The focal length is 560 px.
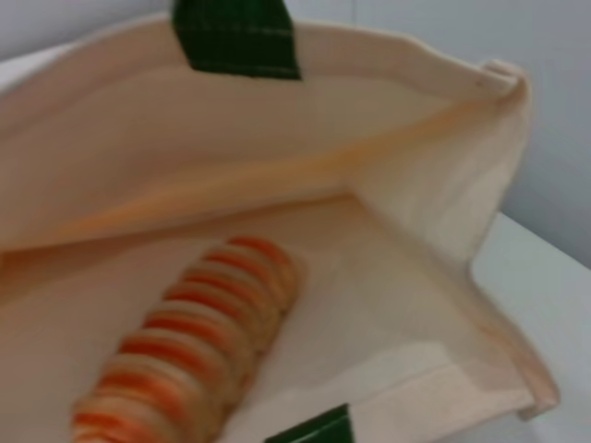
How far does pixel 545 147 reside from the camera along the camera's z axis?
37.5 centimetres

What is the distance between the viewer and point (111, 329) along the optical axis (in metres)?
0.306

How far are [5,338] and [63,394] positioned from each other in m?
0.058

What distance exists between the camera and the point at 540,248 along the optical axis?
33.8 centimetres

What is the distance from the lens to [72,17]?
706mm

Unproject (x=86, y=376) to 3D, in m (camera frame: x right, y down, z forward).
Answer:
(-0.109, 0.078, 0.285)

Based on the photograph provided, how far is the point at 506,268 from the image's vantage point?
32.5 centimetres

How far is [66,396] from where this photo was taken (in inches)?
10.92

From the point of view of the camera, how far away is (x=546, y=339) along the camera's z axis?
285 millimetres

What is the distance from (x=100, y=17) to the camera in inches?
28.45

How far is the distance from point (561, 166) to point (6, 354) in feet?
1.156

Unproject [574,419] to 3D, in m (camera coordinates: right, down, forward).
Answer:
(0.122, 0.088, 0.252)

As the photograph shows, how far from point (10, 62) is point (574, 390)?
650 millimetres

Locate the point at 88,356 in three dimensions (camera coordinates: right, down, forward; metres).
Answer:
(-0.111, 0.070, 0.294)

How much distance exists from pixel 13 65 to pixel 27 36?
7.1 centimetres

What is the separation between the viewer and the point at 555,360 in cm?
27.5
